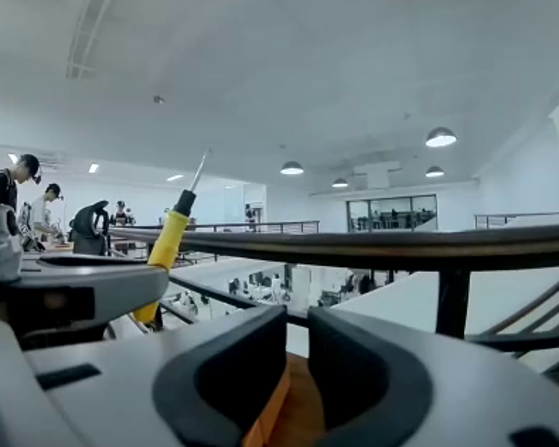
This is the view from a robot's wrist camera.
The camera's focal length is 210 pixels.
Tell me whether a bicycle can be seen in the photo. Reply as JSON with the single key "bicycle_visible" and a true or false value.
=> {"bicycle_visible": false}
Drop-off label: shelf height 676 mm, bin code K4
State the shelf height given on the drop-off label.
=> The shelf height on the label is 676 mm.
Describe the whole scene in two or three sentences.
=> The view looks past a gripper's dark, curved fingers toward a large, bright indoor space with white walls and a white ceiling. A tool with a yellow and black handle and a thin metal shaft stands on the left, near a pale grey robotic part, and people in caps are at the far left. Dark railings run across the middle, with dome-shaped ceiling lamps above and a busy lower area visible beyond.
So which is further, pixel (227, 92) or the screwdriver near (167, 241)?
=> That would be pixel (227, 92).
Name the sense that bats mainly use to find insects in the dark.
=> Bats mainly use hearing, listening for the echoes of their own calls.
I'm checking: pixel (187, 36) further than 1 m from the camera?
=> Yes
